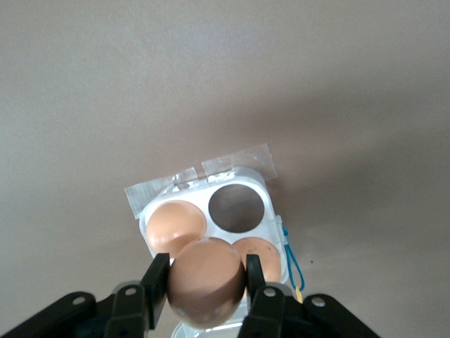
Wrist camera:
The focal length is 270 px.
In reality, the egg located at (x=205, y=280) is 4.0 cm wide.
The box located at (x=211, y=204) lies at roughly 20.7 cm from the camera.
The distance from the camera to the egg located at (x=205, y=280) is 13.5 cm.
